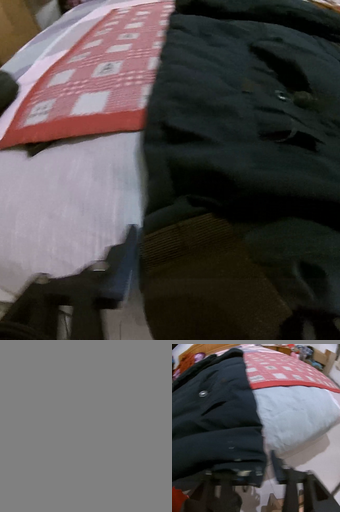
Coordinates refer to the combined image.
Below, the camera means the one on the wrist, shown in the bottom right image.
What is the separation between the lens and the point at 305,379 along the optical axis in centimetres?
21.3

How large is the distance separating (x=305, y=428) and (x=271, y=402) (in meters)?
0.092

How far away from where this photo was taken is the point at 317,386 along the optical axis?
20.5 cm

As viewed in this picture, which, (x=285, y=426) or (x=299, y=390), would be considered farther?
(x=299, y=390)

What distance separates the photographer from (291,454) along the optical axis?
1.856ft

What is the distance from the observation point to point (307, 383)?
20.1 cm

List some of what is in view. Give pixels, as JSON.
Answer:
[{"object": "jacket hem", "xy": [236, 456]}]

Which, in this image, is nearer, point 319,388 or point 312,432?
point 312,432

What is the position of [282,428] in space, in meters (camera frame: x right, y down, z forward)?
(0.048, 0.000, 0.140)

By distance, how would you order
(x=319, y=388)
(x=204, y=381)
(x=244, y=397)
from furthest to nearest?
(x=319, y=388)
(x=204, y=381)
(x=244, y=397)

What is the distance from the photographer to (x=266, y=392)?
0.542 feet

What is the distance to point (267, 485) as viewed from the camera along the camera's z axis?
0.460m

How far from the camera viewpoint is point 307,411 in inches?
6.01

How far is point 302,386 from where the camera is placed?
0.187 m

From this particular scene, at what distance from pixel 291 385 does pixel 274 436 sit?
162mm

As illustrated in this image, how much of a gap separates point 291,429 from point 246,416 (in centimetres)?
9.0

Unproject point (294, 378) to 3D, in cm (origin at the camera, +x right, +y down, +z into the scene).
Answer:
(12.9, -17.0, 20.7)

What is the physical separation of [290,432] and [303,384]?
17.9 centimetres
